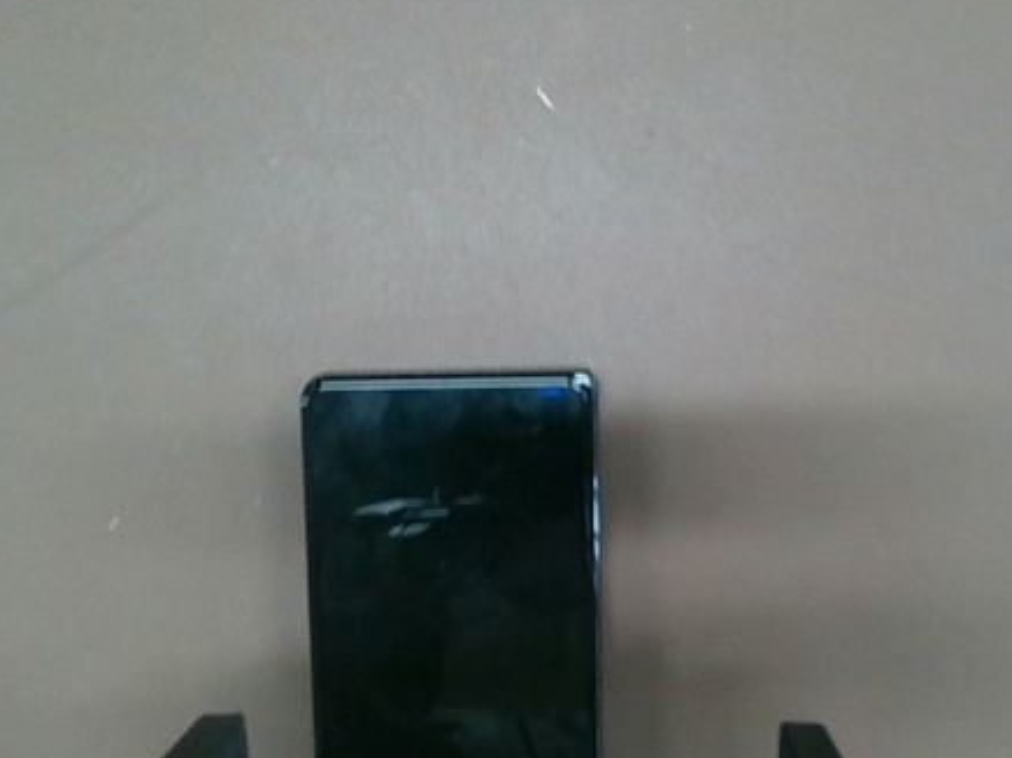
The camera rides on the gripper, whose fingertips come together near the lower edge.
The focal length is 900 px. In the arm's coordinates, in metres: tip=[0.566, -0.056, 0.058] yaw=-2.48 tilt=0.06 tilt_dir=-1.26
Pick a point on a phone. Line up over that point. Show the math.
Phone: pixel (452, 482)
Going straight down, the gripper lands at: (527, 670)
Gap right in the picture ≈ -0.015 m
Gap up in the picture ≈ 0.044 m
Picture right, in the arm's axes = (cos(yaw), sin(yaw)) = (cos(-2.48), sin(-2.48)) = (-0.789, -0.614)
Picture up, in the arm's axes = (-sin(yaw), cos(yaw)) = (0.614, -0.789)
Move = gap right × picture right + gap up × picture up = -0.015 × (-0.789, -0.614) + 0.044 × (0.614, -0.789) = (0.039, -0.026) m
Goal = tip + move = (0.566, -0.056) + (0.039, -0.026) = (0.605, -0.082) m
Length of the move = √(0.039² + (-0.026)²) = 0.047 m
Lined up before the move (within 0.02 m)? 0.047 ≥ 0.02, so no
